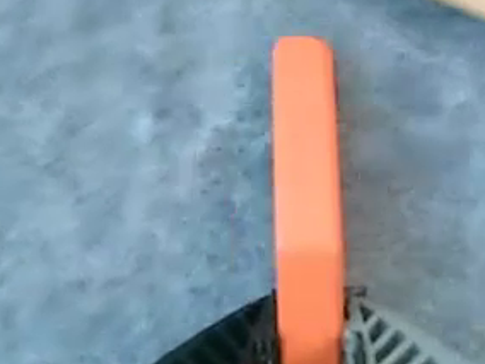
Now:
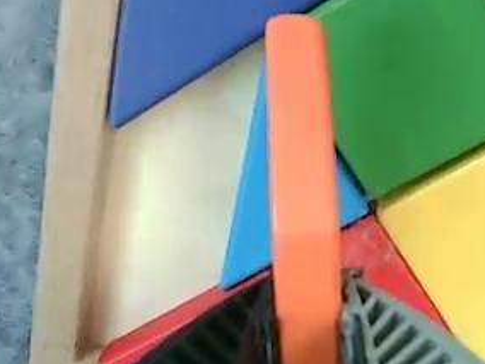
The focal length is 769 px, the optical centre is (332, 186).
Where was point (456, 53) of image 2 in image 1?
out of view
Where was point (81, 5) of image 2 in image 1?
out of view
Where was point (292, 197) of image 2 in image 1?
moved
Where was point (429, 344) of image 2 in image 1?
on the gripper
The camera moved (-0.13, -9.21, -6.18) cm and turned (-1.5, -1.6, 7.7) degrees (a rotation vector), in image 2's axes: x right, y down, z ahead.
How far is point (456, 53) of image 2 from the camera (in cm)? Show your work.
Same point in image 1: out of view, so can't triangulate
Depth by eye ≈ 13.1 cm
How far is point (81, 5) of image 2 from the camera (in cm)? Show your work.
Same point in image 1: out of view, so can't triangulate
Depth by eye ≈ 13.4 cm
